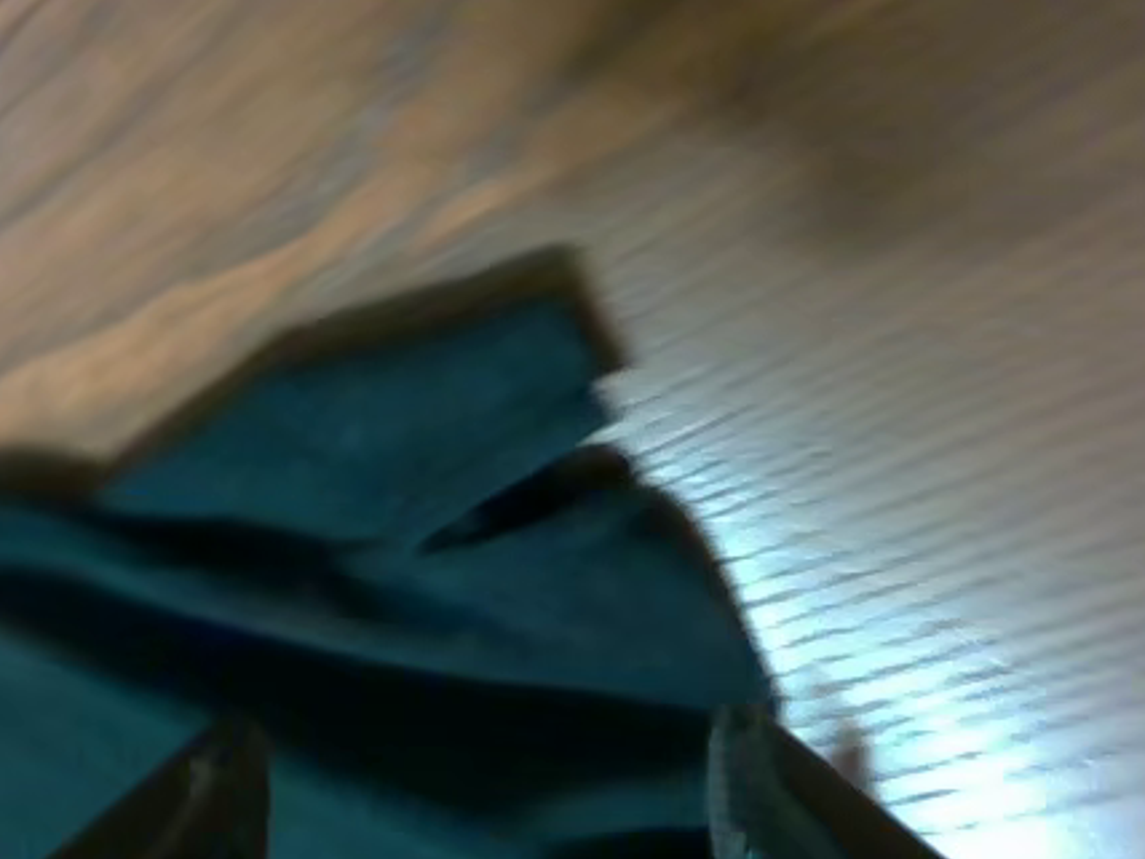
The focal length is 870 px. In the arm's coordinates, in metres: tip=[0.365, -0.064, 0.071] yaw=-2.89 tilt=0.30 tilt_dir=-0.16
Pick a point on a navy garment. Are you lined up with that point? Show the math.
Navy garment: at (373, 568)
Going straight down, the gripper lands at: (592, 523)
Offset right in the picture: about -0.044 m
Offset up in the picture: about -0.015 m
Picture right, in the arm's axes = (cos(yaw), sin(yaw)) = (cos(-2.89), sin(-2.89)) = (-0.969, -0.249)
Picture up, in the arm's axes = (-sin(yaw), cos(yaw)) = (0.249, -0.969)
Move = offset right * picture right + offset up * picture up = -0.044 * (-0.969, -0.249) + (-0.015) * (0.249, -0.969) = (0.039, 0.025) m
Goal = tip + move = (0.365, -0.064) + (0.039, 0.025) = (0.404, -0.039) m
Distance to move = sqrt(0.039^2 + 0.025^2) = 0.046 m
Lined up (within 0.02 m)? 0.046 >= 0.02, so no
